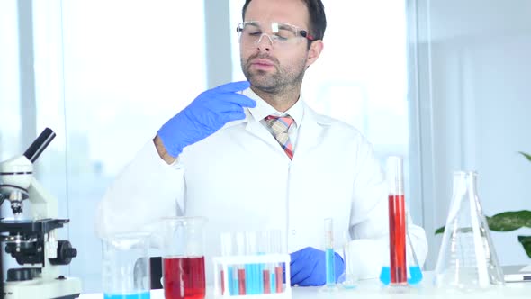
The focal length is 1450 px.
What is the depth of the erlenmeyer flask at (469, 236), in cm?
228.5
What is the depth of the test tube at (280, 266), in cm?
219.5
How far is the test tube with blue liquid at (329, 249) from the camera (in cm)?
232.9
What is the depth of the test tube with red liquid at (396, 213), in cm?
225.8
